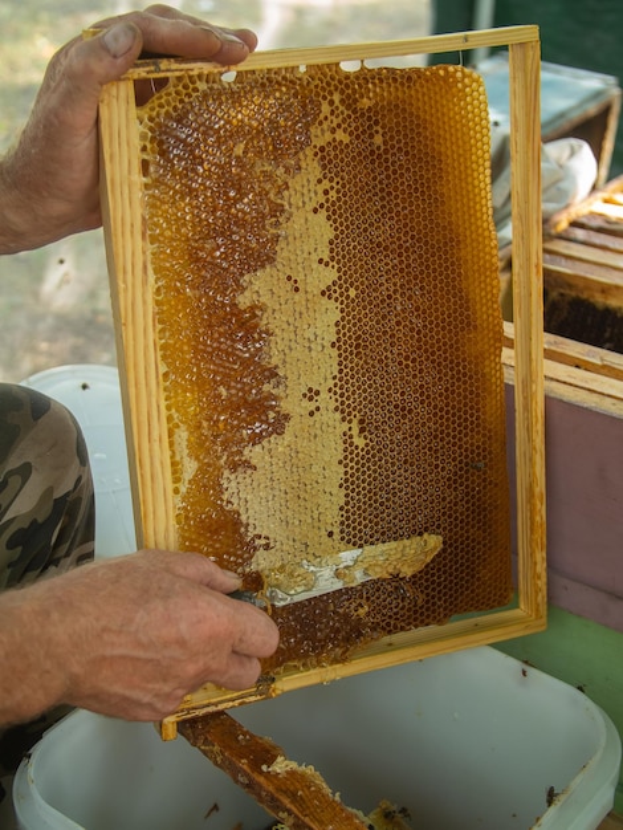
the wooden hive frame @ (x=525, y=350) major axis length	43.2 cm
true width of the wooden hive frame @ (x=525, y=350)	29.7 cm
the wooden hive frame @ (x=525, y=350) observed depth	105.9 cm
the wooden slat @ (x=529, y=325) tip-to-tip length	42.0 cm
